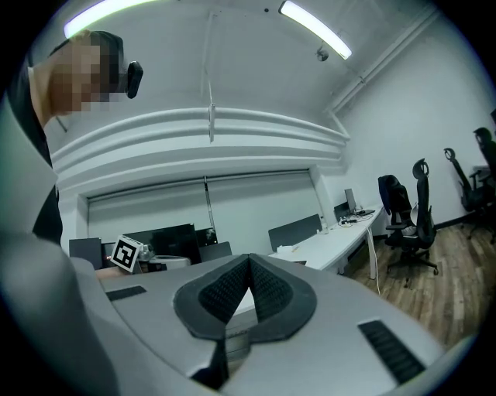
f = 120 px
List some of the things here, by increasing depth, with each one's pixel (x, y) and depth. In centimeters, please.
1. black computer monitor: [180, 240]; 78.7 cm
2. dark desk divider panel: [215, 251]; 96.3 cm
3. black computer monitor: [207, 237]; 123.6 cm
4. dark desk divider panel: [292, 233]; 125.5 cm
5. white window blind: [244, 210]; 145.6 cm
6. black computer monitor: [349, 192]; 166.4 cm
7. black computer monitor: [341, 210]; 167.3 cm

